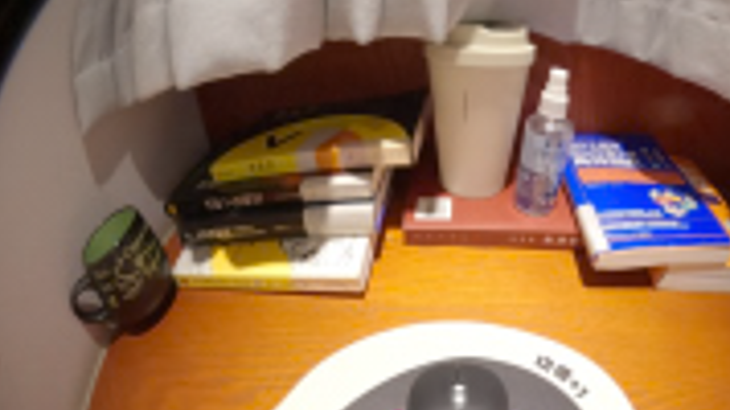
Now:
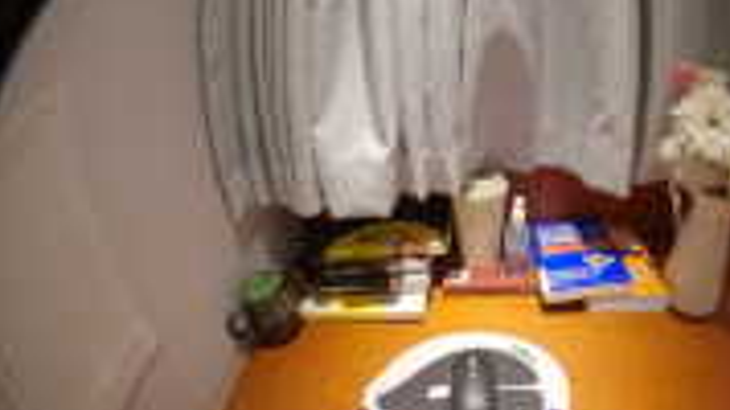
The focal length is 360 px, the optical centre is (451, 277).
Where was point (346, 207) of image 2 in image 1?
[200, 58]
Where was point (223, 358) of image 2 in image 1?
[74, 353]
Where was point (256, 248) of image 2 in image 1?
[122, 174]
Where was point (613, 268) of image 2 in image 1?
[698, 218]
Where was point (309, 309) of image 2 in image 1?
[184, 269]
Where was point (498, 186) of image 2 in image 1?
[519, 45]
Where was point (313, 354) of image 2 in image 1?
[180, 351]
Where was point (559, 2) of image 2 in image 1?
out of view
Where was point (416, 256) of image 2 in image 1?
[355, 169]
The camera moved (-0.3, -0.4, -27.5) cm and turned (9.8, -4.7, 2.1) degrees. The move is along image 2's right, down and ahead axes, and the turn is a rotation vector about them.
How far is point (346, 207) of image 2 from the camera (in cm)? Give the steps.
Match in image 1: (200, 58)
Lens distortion: too large to triangulate
Depth by eye ≈ 44.2 cm
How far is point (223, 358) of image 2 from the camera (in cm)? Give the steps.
Match in image 1: (74, 353)
Lens distortion: too large to triangulate
Depth by eye ≈ 46.3 cm
